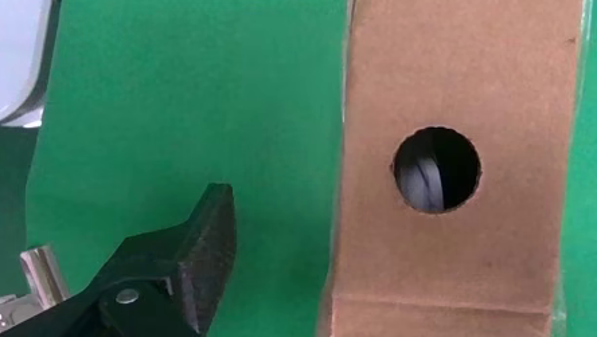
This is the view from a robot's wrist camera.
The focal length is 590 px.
The camera depth at the spot at pixel column 307, row 91 is 39.4 cm.
The camera depth at the spot at pixel column 296, row 120 is 39.7 cm.
The camera depth at the spot at pixel column 86, row 250 is 42.1 cm.
The camera depth at the spot at pixel column 581, row 141 is 36.5 cm.
The camera depth at the spot at pixel column 86, row 199 is 42.1 cm.
The camera depth at the spot at pixel column 262, row 32 is 39.6 cm.
